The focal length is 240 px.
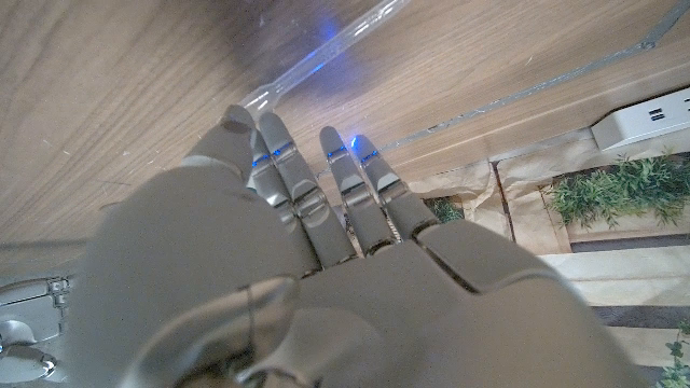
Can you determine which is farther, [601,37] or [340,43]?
[601,37]

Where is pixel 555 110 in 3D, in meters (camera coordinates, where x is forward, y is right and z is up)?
(0.319, 0.286, 0.108)

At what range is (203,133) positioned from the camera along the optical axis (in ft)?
0.655

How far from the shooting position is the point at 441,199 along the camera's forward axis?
52.1 cm

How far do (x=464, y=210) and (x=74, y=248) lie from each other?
78.4 cm

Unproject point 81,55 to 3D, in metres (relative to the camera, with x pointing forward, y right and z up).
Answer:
(0.118, -0.126, 0.065)

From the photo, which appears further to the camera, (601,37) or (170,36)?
(601,37)

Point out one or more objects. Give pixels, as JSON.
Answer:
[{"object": "clear pipette", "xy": [328, 56]}]

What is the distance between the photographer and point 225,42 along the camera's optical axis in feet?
0.416

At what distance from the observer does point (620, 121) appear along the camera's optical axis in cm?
36.4

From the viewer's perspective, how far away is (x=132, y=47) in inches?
4.69

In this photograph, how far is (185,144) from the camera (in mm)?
212

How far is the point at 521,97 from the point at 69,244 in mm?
738

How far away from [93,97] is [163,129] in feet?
0.145

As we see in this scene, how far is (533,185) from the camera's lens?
446mm

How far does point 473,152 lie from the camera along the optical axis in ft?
1.396

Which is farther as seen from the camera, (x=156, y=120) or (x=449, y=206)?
(x=449, y=206)

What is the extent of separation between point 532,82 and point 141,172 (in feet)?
1.302
